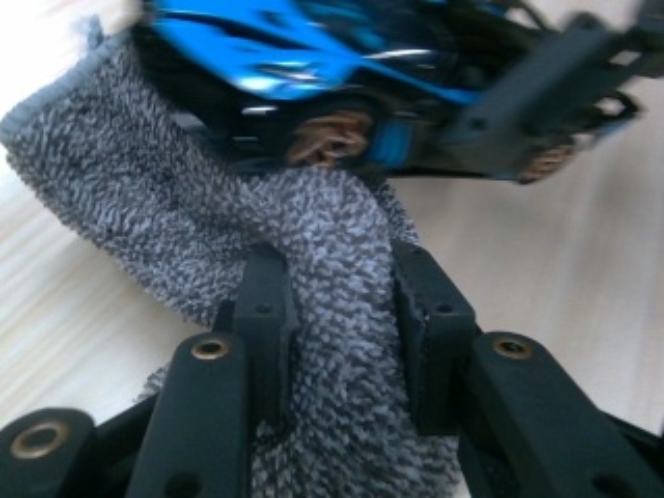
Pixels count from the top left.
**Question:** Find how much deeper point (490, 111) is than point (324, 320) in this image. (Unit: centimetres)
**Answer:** 2.1 centimeters

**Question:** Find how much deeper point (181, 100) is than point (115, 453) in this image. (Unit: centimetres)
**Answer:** 2.6 centimeters

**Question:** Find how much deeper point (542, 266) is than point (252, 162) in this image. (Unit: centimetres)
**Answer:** 9.9 centimeters

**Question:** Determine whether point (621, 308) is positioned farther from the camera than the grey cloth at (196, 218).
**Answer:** Yes

